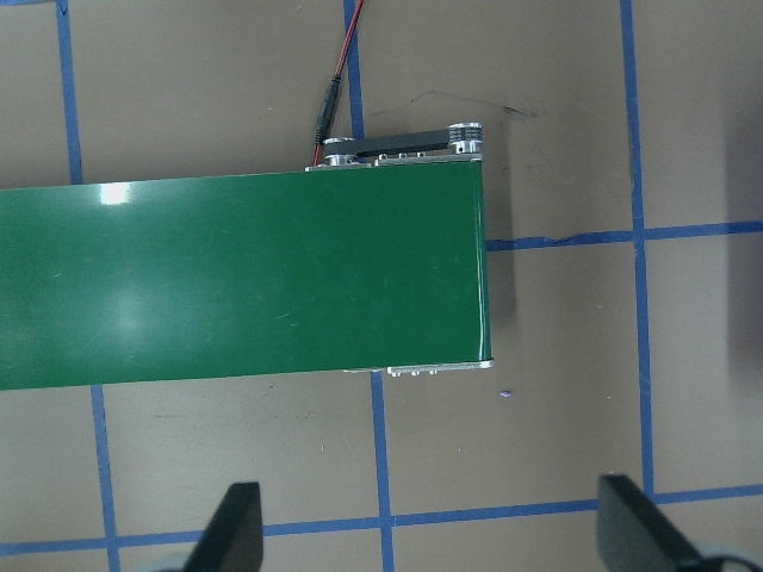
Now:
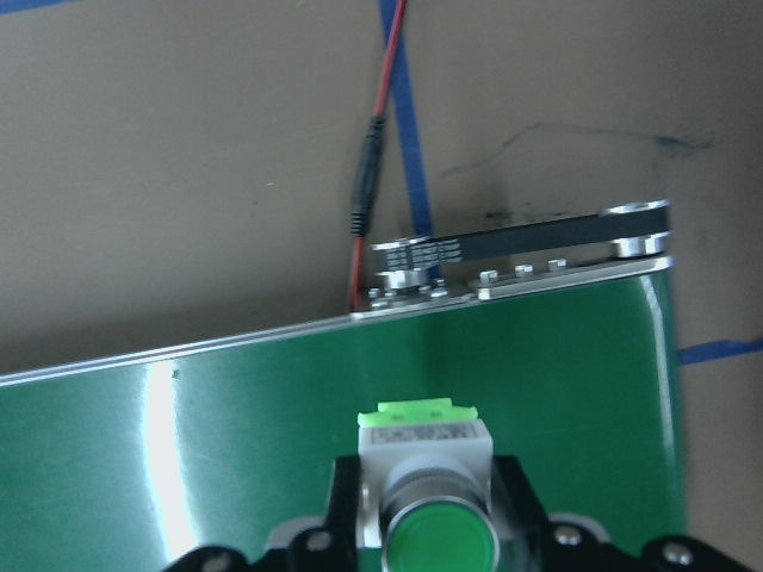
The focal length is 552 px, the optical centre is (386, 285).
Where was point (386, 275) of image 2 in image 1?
[330, 157]
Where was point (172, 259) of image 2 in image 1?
[206, 146]
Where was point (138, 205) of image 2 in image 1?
[190, 112]
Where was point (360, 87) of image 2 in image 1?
[329, 58]
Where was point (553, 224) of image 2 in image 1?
[419, 131]
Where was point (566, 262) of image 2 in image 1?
[425, 153]
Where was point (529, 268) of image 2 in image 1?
[404, 154]
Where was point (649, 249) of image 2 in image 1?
[470, 149]
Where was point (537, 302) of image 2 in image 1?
[405, 170]
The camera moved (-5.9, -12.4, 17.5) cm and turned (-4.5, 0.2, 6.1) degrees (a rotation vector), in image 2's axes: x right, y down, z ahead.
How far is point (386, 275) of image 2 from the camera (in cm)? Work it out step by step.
In image 1: (330, 157)
Lens distortion: small
With the camera's turn undone = (330, 157) rotated by (4.5, -0.2, -6.1) degrees = (311, 117)
Disparity in y = 117 − 275 = -158 px
Pixels from centre = 117 − 285 = -168 px
Depth = (focal length × move down − pixels from centre × move ahead) ÷ disparity = (552 × (-12.4) − (-168) × 17.5) ÷ (-158) = (-6844.8 − (-2940)) ÷ (-158) = -3904.8 ÷ (-158) = 24.7 cm
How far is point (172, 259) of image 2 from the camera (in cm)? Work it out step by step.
In image 1: (206, 146)
Lens distortion: small
With the camera's turn undone = (206, 146) rotated by (4.5, -0.2, -6.1) degrees = (183, 119)
Disparity in y = 119 − 259 = -140 px
Pixels from centre = 119 − 285 = -166 px
Depth = (focal length × move down − pixels from centre × move ahead) ÷ disparity = (552 × (-12.4) − (-166) × 17.5) ÷ (-140) = (-6844.8 − (-2905)) ÷ (-140) = -3939.8 ÷ (-140) = 28.1 cm
